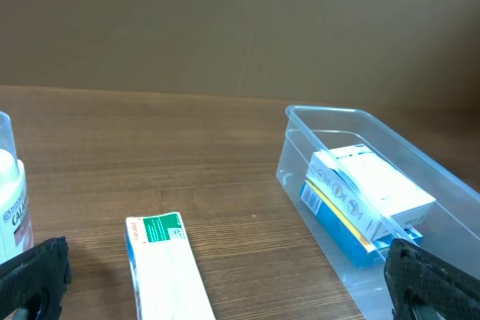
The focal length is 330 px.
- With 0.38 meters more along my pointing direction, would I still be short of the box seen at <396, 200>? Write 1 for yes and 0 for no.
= 0
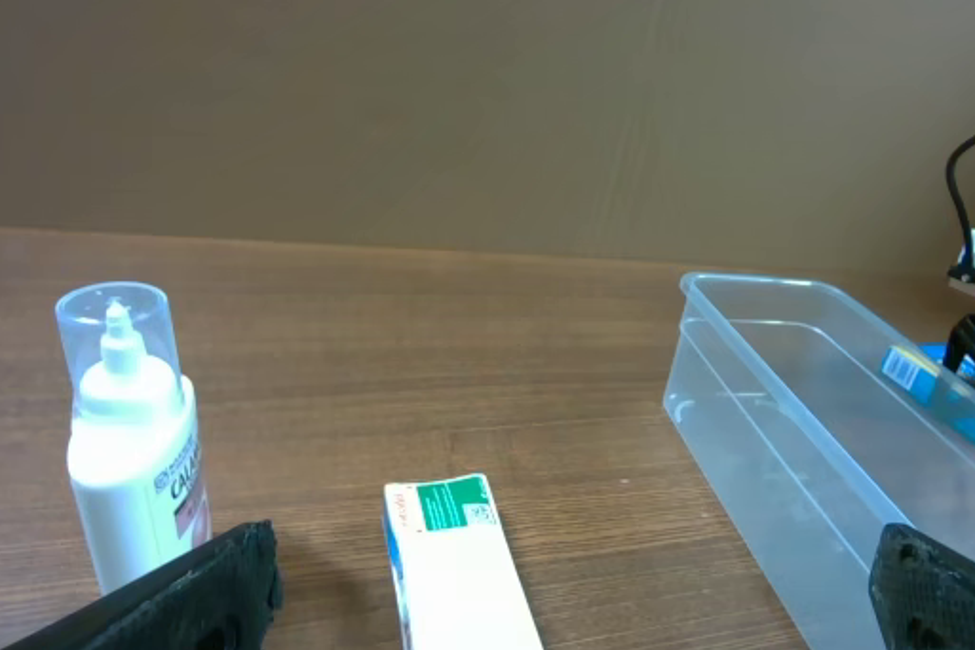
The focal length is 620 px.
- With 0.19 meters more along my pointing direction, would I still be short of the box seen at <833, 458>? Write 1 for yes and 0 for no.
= 0
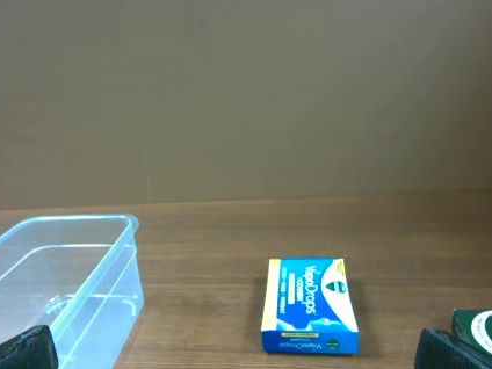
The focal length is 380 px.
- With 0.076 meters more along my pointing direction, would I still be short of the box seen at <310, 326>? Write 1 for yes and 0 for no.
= 1
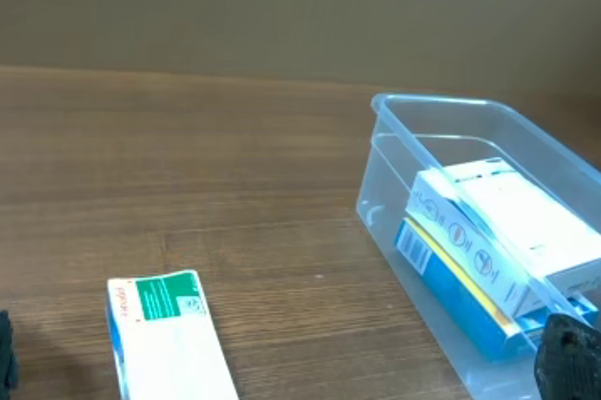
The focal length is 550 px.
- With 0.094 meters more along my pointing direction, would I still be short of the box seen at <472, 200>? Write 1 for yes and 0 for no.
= 1
